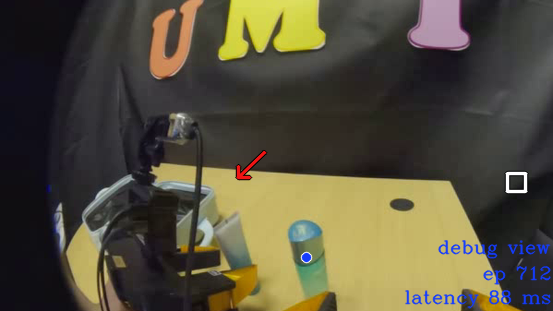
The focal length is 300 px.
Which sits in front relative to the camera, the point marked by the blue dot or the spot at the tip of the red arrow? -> The nearer one is the point marked by the blue dot.
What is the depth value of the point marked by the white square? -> Close to 611 millimetres.
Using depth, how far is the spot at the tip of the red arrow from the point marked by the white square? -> ~813 millimetres
